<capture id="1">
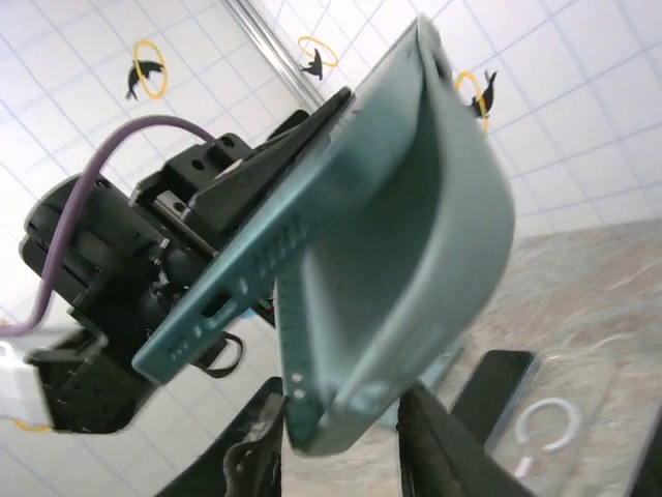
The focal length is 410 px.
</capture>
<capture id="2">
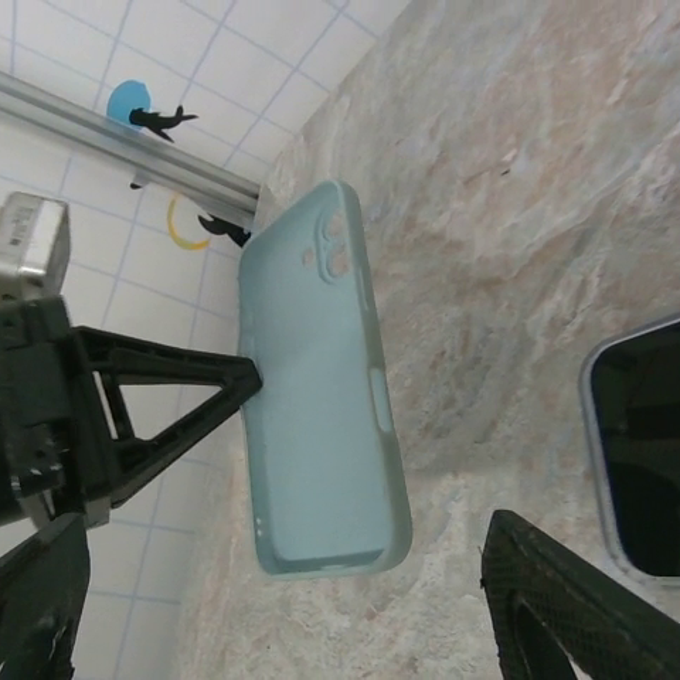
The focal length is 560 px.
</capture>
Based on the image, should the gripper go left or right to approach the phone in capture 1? Right.
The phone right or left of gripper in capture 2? Right.
